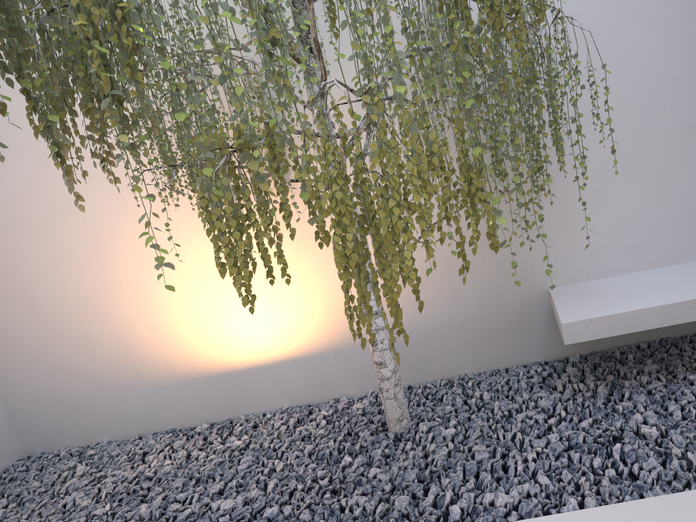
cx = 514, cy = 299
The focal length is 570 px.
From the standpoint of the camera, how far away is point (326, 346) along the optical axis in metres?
3.24

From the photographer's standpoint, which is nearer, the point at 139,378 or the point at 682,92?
the point at 682,92

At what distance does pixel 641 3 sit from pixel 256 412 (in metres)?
3.03

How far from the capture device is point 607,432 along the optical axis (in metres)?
2.34

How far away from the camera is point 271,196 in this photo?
3035 mm

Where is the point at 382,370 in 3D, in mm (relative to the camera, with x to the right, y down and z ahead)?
(-583, 331, 2659)

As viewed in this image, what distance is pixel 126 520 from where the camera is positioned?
2419 mm

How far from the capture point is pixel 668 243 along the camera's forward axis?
313 centimetres

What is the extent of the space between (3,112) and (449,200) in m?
1.25

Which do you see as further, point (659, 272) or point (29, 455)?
point (29, 455)

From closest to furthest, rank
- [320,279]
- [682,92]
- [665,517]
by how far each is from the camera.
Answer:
[665,517], [682,92], [320,279]

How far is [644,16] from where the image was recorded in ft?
9.36

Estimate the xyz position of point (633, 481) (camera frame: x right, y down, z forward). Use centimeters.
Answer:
(45, 64, 203)

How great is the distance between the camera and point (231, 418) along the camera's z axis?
334 centimetres

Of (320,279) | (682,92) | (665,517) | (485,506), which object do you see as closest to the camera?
(665,517)

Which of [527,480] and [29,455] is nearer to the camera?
[527,480]

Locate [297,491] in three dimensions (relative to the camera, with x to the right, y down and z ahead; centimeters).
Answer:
(-86, 79, 236)

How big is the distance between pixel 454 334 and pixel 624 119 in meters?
1.46

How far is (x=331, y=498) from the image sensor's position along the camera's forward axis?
226 cm

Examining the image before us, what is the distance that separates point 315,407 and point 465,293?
1070 millimetres

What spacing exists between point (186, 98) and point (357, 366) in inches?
70.5

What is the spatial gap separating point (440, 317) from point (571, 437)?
1.17 m

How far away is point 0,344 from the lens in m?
3.21
